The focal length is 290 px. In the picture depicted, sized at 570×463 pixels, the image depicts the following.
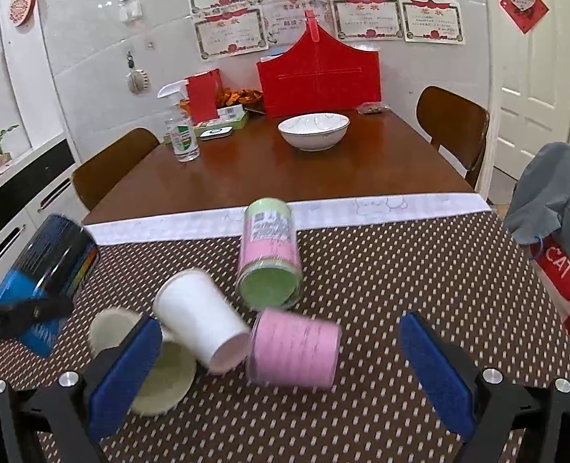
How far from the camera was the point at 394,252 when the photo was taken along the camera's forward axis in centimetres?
35.8

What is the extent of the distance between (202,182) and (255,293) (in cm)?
39.3

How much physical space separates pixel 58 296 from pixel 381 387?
0.276m

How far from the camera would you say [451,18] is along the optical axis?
831 mm

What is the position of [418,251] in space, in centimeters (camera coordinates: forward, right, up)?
(35.1, 17.2, -2.5)

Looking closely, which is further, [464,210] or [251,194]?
[251,194]

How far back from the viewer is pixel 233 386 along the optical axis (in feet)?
0.811

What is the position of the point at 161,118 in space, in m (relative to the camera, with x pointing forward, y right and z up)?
(1.187, -0.561, 0.515)

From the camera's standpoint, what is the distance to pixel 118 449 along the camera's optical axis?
189mm

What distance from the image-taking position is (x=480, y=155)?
63.2 cm

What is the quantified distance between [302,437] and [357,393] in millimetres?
62

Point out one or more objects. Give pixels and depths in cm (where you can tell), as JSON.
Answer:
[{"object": "white bowl", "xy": [313, 130]}, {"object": "brown dotted mat", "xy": [279, 439], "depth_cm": 19.9}, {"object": "white cup", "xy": [203, 320], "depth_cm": 24.6}, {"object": "pink cup", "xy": [294, 349], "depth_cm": 21.4}, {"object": "red bag", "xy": [318, 77], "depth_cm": 88.4}, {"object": "spray bottle", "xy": [182, 130], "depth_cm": 70.8}]

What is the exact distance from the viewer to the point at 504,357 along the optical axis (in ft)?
0.680

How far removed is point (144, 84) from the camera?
1.086 meters

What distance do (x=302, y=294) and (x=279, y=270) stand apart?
0.188 ft

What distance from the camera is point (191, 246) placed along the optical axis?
1.426ft

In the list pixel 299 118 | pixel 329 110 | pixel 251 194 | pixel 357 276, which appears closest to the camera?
pixel 357 276

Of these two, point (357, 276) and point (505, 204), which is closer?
point (357, 276)
